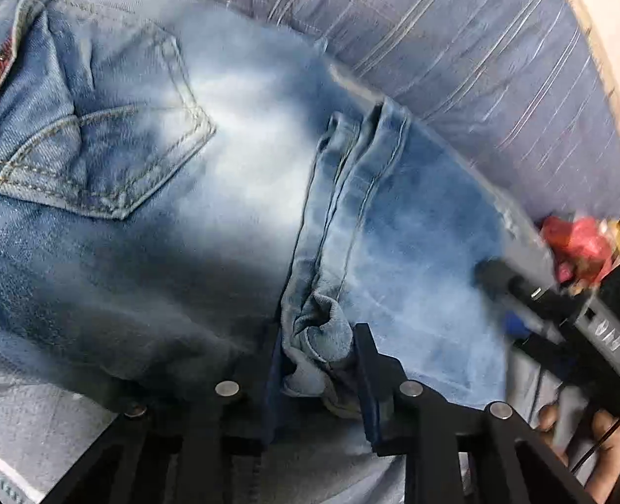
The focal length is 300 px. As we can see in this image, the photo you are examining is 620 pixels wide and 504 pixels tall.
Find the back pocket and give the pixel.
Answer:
(89, 138)

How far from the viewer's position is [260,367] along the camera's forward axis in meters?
0.08

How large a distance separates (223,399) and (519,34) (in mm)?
602

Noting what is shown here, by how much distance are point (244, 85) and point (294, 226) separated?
0.256 feet

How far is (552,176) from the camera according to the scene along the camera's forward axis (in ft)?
1.78

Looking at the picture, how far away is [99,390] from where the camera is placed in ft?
0.25

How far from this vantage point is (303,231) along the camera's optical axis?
13.5cm

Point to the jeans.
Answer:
[129,191]

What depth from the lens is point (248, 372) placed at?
8.0cm

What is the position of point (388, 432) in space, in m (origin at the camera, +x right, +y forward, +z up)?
(0.019, 0.061, -0.043)

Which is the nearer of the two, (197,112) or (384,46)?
(197,112)

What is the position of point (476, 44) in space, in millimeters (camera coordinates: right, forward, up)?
(258, 333, 325)

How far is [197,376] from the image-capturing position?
3.62 inches

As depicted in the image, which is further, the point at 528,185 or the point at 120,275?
the point at 528,185

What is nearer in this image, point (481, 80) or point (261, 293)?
point (261, 293)

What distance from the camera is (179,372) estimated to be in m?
0.09

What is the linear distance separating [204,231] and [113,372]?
64 mm

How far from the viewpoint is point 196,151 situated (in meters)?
0.12

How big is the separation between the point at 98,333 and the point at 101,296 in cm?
1.3
